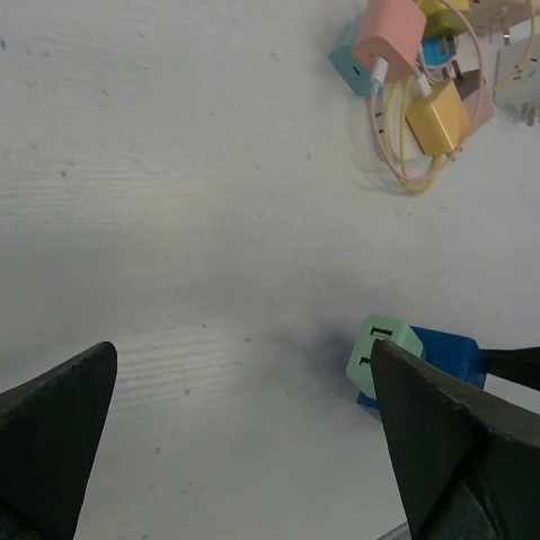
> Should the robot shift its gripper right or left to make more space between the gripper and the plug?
left
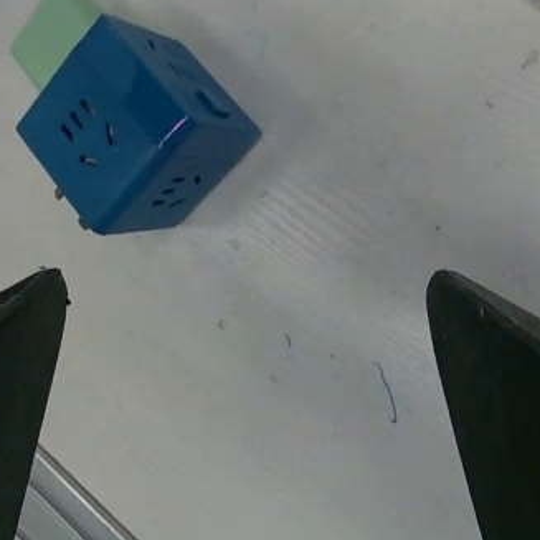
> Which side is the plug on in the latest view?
left
